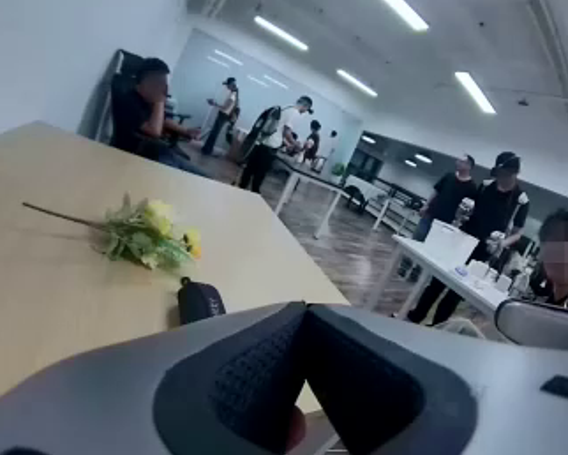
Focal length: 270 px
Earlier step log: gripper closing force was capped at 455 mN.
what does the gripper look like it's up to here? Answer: It seems to be moving in to pick up something from the wooden table in front of it.
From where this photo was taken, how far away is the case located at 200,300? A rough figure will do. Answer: ~406 mm
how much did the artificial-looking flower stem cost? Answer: Can't tell from a photo.
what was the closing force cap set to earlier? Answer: It was capped at 455 mN.
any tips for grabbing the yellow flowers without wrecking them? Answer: Grip the stem lightly and avoid squeezing the petals or leaves.
